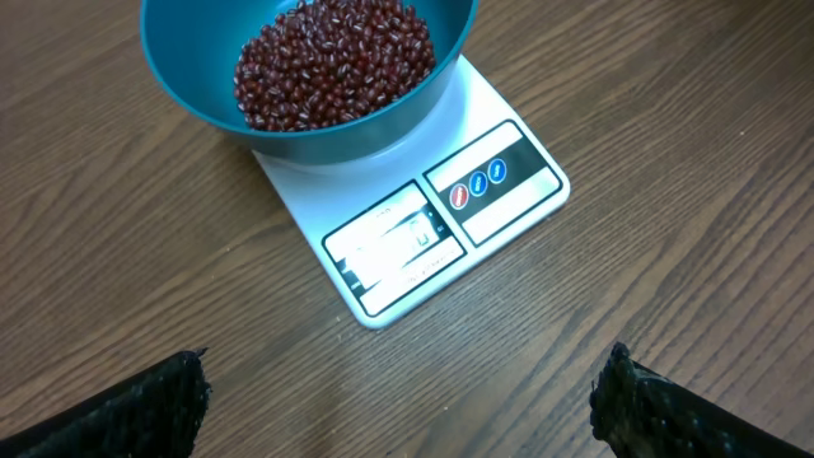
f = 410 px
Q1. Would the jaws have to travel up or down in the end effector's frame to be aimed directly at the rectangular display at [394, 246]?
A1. Go down.

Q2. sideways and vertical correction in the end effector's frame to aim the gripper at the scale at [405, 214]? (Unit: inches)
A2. Move 0.1 in left and 1.1 in down.

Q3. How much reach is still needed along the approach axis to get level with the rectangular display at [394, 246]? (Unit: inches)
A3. 5.7 in forward.

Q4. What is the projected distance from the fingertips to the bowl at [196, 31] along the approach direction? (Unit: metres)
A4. The bowl at [196, 31]: 0.190 m.

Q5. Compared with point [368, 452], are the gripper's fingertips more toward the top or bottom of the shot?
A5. The gripper's fingertips are closer to the top edge than point [368, 452].

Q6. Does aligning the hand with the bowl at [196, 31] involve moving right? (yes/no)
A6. no

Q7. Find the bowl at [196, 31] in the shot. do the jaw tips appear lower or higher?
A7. The jaw tips are lower in the shot.

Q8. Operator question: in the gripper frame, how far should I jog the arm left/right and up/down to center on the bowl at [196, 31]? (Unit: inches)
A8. You'd move 4.8 in left and 2.8 in up.

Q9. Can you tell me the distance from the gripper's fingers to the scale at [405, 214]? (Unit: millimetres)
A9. Close to 159 mm.

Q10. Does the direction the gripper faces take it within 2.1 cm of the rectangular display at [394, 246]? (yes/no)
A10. no

